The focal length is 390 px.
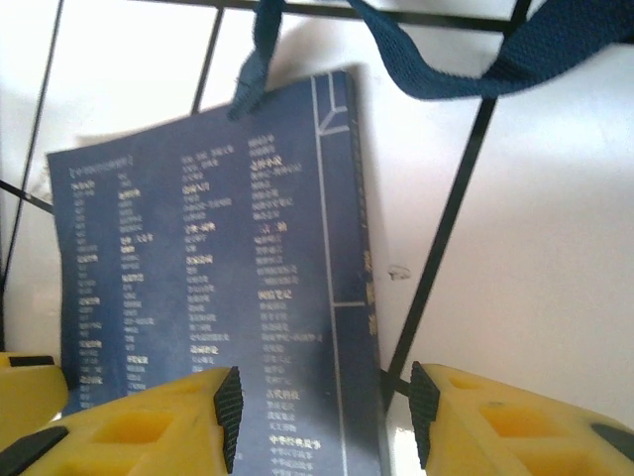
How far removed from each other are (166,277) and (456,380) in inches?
4.08

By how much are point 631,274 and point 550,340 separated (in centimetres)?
2.3

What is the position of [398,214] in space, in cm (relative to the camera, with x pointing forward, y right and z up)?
(11.2, 2.3, 0.8)

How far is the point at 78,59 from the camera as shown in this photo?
0.579ft

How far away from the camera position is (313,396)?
0.120m

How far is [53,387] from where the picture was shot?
0.148 m

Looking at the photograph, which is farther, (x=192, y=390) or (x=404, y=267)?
(x=404, y=267)

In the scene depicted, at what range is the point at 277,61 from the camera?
13.0cm

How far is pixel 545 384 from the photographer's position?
0.311 feet

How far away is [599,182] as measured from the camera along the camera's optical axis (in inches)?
3.57

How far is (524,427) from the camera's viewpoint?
7.0 cm

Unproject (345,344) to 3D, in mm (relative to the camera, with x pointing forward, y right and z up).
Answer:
(115, 8, -30)

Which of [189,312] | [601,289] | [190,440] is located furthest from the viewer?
[189,312]

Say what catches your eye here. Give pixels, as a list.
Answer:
- backpack strap [436, 81]

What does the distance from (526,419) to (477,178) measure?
59mm

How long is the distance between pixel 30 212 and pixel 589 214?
0.230 metres

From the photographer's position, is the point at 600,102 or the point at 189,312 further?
the point at 189,312

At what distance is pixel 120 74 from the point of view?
0.538ft
